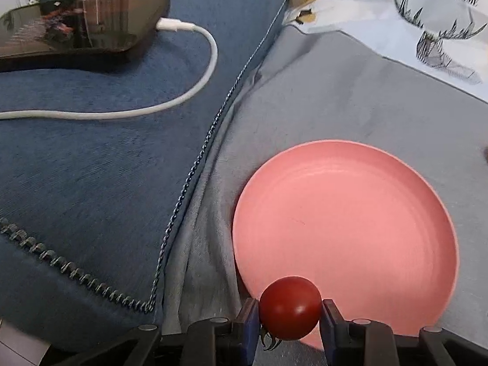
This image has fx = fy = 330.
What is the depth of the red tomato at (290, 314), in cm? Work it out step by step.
Physical size: about 2.9 cm
Endpoints: (290, 276), (290, 339)
Size in pixels = 339 - 276 = 63 px
Distance from the camera = focal length * physical size / size in pixels = 330 * 2.9 / 63 = 15.2 cm
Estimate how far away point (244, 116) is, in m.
0.312
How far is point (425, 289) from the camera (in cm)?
26.8
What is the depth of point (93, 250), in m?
0.149
